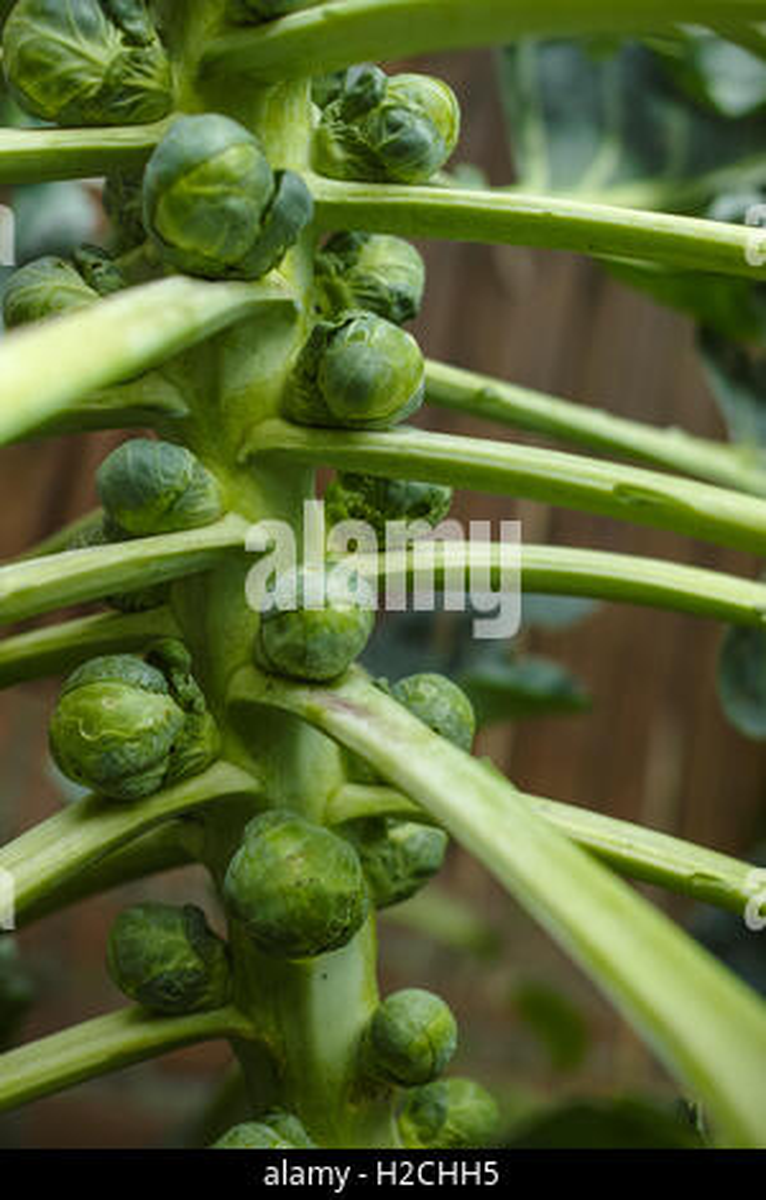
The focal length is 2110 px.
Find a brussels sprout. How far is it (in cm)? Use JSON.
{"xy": [220, 200], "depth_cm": 45.4}
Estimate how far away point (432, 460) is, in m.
0.47
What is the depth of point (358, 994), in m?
0.51
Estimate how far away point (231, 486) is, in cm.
50.0
